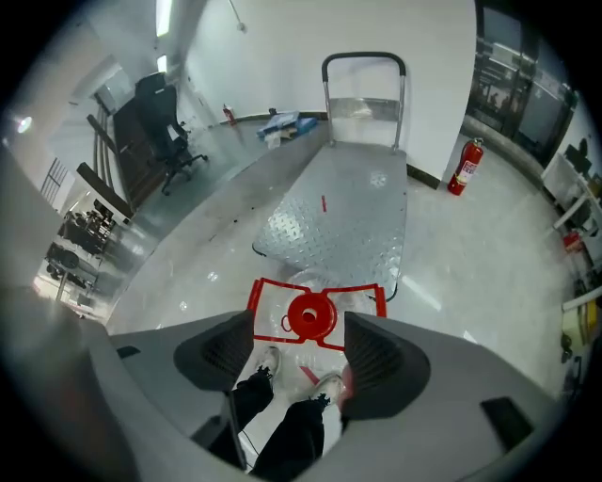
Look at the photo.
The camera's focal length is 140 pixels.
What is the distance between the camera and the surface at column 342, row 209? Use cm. 63.8 cm.
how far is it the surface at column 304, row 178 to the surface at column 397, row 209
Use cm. 54.4 cm.
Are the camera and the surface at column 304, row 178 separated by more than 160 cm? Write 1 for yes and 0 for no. 0
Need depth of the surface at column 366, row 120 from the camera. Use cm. 83.8 cm.
